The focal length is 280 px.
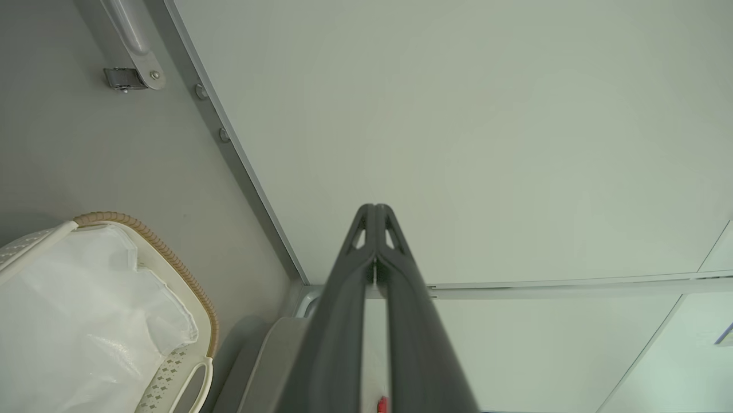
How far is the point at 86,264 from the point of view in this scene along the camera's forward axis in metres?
0.339

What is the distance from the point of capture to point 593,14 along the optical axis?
41.9 centimetres

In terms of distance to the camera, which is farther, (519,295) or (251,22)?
(519,295)

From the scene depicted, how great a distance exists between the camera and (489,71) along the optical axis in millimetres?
495

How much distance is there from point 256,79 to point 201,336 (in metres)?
0.482

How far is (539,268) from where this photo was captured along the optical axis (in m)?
0.755

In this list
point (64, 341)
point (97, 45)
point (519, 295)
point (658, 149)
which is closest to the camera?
point (64, 341)

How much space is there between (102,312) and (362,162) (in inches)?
20.03

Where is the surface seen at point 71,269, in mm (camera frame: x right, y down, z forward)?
(-368, 90, 328)

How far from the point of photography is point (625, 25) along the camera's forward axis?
1.376 ft

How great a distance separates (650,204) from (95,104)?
1.074 metres

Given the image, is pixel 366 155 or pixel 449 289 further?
pixel 449 289

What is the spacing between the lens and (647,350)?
2.770ft

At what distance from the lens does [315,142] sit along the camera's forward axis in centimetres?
62.7

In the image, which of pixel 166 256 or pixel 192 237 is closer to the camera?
pixel 166 256

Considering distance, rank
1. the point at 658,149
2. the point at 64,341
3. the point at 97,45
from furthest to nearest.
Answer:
the point at 658,149 → the point at 97,45 → the point at 64,341

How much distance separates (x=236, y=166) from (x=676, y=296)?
1258mm

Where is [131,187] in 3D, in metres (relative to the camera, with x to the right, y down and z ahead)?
(-0.414, -0.019, 0.478)

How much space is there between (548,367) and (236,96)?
1.337m

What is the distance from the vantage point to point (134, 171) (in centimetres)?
48.6

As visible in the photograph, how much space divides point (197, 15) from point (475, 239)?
2.555 feet

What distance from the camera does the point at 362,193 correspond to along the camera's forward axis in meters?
0.689

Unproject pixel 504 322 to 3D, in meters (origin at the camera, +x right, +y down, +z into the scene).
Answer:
(0.445, 0.403, 0.899)
